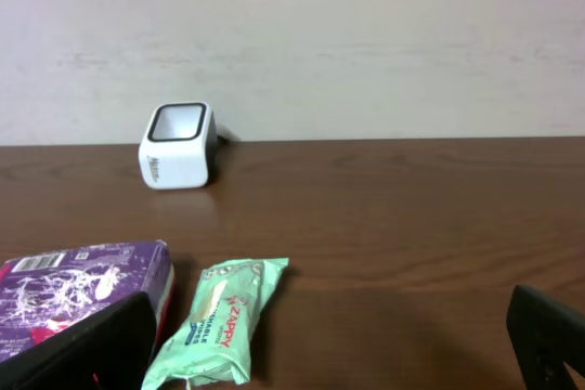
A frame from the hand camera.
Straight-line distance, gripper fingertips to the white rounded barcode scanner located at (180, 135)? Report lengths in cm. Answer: Around 43.9cm.
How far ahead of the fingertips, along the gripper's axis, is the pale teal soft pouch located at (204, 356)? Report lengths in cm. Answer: Around 8.7cm.
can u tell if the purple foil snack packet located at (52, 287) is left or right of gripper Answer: Left.
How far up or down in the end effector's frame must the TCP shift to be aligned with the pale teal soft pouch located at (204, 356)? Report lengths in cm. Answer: Down: 11.6cm.
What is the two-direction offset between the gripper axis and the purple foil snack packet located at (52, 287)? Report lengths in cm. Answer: Left: 19.5cm, down: 9.3cm.
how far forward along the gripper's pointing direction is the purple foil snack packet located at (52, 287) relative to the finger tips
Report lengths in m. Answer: Around 0.125m.
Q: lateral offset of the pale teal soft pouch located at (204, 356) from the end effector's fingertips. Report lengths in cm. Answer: Left: 7.8cm.
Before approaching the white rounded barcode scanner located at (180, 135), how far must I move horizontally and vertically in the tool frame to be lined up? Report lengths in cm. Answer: Left: 19.8cm, down: 5.4cm.
